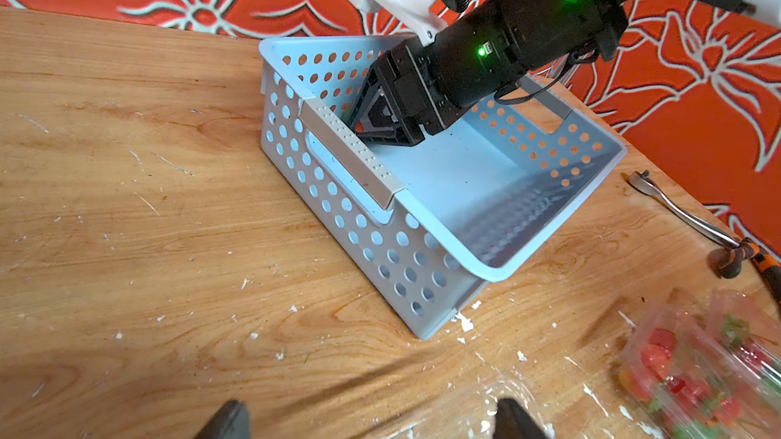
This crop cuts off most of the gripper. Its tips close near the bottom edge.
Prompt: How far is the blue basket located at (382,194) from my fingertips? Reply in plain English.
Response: Measured at the fingertips, my distance to the blue basket located at (382,194) is 4.8 in.

